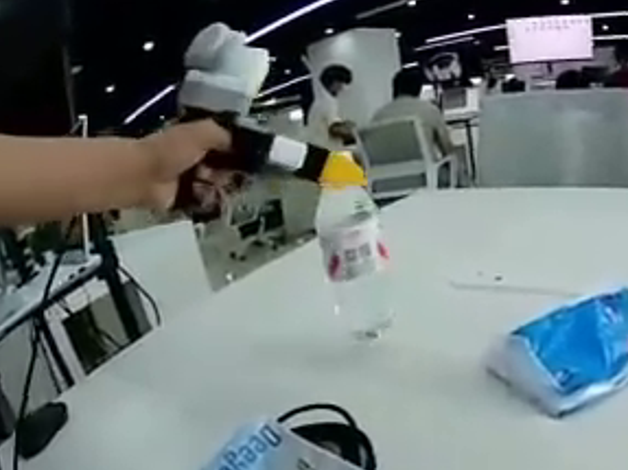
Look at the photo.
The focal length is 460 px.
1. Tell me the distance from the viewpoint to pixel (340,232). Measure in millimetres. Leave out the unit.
428
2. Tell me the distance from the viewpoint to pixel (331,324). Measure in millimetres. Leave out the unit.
571
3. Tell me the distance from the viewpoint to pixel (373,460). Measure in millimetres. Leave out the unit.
306
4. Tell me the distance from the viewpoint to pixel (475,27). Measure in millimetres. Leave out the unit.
5603
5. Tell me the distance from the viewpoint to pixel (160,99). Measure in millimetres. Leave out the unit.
6348
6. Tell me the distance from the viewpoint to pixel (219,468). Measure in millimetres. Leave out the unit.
282
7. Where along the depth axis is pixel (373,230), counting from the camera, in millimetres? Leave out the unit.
433
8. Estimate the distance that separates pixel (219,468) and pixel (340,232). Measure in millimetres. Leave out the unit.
231
